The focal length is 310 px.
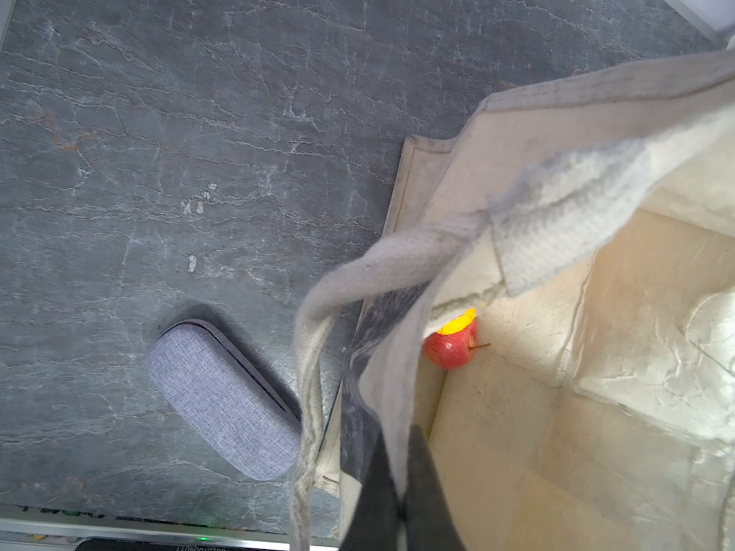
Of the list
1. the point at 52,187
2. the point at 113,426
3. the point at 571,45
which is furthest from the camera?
the point at 571,45

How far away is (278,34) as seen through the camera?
292 mm

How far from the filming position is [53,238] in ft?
0.919

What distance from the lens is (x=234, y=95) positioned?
0.955 ft

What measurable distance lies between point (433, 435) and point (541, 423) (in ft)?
0.380

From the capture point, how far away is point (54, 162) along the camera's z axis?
275mm

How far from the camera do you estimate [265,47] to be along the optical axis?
11.48 inches

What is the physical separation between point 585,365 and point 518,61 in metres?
0.317

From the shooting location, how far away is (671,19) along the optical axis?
0.366 m

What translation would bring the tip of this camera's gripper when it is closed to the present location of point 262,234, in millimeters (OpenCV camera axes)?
(-106, -87, 212)

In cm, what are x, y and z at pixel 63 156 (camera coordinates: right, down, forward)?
(-24.8, -9.1, 27.5)

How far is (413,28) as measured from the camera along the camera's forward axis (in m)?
0.312

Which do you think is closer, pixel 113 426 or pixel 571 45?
pixel 113 426

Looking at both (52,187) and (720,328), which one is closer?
(720,328)

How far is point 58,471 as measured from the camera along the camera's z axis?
0.298m

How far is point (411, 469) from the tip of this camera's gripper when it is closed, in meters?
0.020

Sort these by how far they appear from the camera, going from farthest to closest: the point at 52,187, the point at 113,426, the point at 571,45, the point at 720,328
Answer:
the point at 571,45 > the point at 113,426 > the point at 52,187 > the point at 720,328

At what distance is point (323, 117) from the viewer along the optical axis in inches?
12.02

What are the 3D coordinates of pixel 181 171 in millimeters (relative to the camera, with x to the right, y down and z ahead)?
(-164, -87, 290)

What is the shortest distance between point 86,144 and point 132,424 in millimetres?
231

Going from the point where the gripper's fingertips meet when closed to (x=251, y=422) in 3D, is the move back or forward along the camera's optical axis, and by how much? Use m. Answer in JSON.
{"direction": "forward", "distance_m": 0.193}

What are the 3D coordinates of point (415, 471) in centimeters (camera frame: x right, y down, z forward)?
(1.2, 4.3, 7.3)

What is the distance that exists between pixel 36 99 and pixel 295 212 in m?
0.211

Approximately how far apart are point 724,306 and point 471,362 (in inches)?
8.24

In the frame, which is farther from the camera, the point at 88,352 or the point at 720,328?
the point at 88,352

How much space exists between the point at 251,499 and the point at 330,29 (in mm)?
456

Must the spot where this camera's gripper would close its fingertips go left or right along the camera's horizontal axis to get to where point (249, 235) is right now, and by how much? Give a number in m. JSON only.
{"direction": "left", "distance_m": 0.118}
